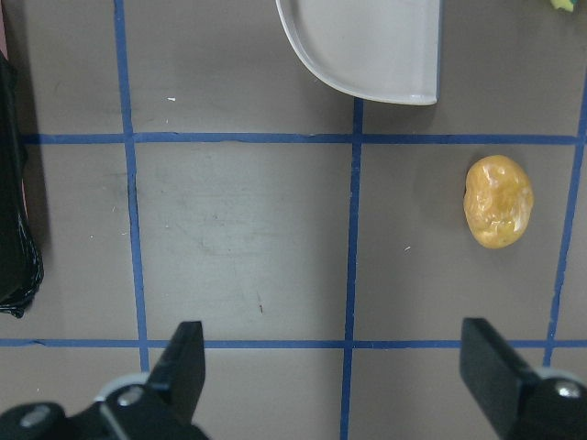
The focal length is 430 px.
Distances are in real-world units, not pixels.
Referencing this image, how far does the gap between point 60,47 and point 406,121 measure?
1.180 feet

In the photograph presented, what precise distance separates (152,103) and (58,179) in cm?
13.2

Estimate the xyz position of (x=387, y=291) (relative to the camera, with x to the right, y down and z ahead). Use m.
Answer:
(0.099, 0.084, 0.490)

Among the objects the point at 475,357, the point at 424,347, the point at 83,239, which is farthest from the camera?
the point at 424,347

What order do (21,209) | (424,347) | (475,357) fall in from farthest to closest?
1. (424,347)
2. (21,209)
3. (475,357)

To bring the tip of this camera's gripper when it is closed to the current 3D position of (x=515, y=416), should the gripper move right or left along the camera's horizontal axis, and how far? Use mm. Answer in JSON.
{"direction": "right", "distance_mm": 28}

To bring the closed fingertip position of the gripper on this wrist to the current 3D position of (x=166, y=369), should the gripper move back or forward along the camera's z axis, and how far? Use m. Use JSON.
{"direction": "back", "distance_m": 0.049}

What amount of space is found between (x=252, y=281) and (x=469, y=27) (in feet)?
1.148

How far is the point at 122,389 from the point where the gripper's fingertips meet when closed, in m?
0.081

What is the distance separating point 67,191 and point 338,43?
32.4 cm

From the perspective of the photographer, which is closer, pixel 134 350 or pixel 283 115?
pixel 283 115

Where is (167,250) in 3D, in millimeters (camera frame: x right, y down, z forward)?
(-148, 35, 475)

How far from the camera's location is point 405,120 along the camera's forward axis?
0.449 meters

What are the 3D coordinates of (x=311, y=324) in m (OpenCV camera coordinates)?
(0.012, 0.123, 0.498)

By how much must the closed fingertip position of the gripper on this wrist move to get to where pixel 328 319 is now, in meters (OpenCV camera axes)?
(0.021, 0.078, 0.337)

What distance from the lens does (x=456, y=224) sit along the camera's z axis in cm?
47.5

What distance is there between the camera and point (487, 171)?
1.392ft

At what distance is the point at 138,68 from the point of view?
43.3 centimetres

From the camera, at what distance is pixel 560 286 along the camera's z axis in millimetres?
493

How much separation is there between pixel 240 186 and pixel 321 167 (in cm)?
8.9

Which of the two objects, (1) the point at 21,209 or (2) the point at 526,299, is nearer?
(1) the point at 21,209

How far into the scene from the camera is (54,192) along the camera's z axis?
1.505 ft

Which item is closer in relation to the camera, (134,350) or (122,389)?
(122,389)

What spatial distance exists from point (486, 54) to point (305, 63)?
190 millimetres

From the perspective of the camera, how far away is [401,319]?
498mm

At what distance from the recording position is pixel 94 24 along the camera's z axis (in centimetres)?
42.3

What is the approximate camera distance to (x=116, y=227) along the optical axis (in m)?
0.468
